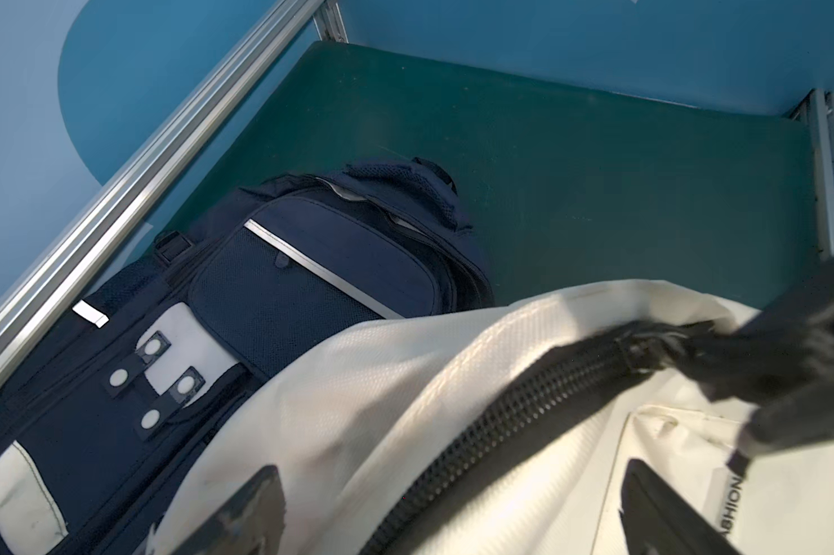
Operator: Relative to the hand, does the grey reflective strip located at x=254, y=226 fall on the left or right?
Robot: left
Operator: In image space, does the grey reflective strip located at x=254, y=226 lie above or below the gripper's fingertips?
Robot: above
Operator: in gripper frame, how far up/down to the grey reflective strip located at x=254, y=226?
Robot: 7.0 cm down
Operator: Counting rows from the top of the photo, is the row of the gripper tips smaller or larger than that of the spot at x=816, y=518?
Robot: smaller
